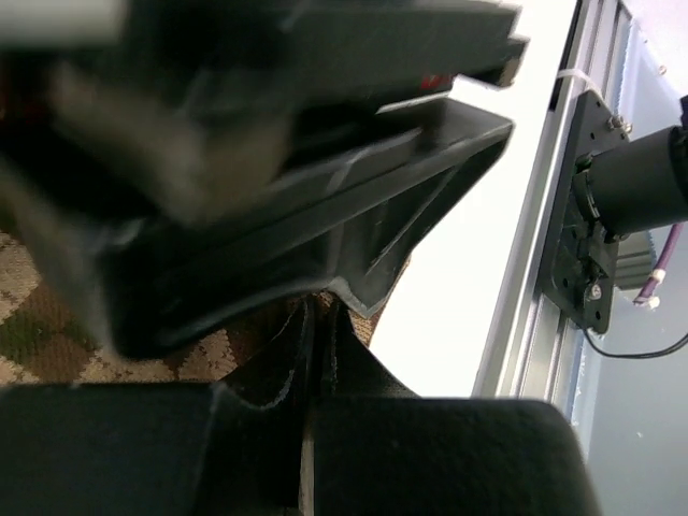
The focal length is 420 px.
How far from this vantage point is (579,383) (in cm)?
26.6

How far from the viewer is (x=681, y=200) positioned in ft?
0.845

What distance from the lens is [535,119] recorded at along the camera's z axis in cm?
31.3

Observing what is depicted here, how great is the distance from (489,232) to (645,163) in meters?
0.117

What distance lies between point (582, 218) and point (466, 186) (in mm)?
224

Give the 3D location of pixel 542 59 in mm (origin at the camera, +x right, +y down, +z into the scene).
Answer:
(163, -164, 340)

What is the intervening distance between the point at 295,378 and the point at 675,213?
0.292 m

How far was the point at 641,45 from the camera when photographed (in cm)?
46.2

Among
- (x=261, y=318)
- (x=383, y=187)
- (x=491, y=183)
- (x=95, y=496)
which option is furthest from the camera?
(x=491, y=183)

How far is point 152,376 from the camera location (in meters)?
0.133

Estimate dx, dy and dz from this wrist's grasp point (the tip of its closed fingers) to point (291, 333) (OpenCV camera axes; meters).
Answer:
(-0.007, 0.001, -0.040)

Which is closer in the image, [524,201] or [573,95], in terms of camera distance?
[524,201]

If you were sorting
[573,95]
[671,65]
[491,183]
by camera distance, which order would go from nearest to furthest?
[491,183], [573,95], [671,65]

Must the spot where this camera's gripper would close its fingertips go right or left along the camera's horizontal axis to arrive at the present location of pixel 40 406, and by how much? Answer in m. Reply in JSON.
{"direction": "left", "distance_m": 0.018}

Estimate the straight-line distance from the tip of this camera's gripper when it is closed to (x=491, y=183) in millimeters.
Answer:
168

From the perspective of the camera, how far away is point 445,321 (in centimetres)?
21.8

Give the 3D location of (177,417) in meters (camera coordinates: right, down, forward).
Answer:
(-0.013, 0.012, 0.032)

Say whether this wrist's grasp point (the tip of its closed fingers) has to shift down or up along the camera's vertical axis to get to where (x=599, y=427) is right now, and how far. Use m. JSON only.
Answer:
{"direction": "down", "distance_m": 0.090}

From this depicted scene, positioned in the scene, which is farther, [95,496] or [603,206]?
[603,206]

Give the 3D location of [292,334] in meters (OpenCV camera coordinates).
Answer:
(-0.013, 0.019, 0.108)

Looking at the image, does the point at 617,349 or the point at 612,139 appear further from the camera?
the point at 612,139

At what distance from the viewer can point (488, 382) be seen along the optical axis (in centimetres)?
22.8

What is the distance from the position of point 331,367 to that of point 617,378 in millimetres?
290

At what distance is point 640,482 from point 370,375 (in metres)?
0.310

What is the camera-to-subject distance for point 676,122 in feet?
1.573

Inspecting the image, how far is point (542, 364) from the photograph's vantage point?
0.830ft

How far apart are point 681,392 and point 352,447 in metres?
0.431
